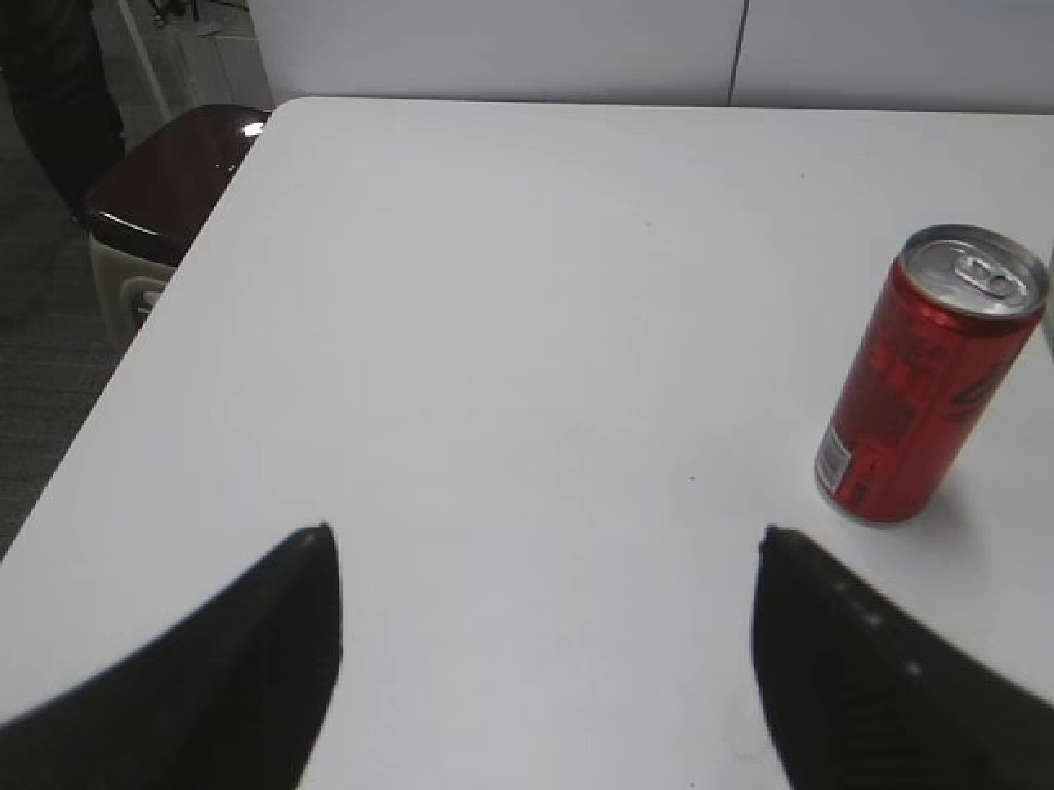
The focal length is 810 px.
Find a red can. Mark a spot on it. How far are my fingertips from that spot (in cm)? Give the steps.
Where the fingertips would meet: pixel (545, 607), depth ~ 12.0 cm
Red can: pixel (923, 379), depth ~ 33.0 cm
Ahead = object depth - fingertip depth = 33.0 - 12.0 = 21.0 cm
Right of the fingertips ~ 15.8 cm
Down from the fingertips ~ -3.1 cm
Total distance = sqrt(ahead**2 + right**2 + down**2) = sqrt(21.0**2 + 15.8**2 + (-3.1)**2) = 26.5 cm
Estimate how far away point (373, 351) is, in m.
0.480
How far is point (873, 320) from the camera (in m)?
0.344
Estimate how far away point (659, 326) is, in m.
0.494
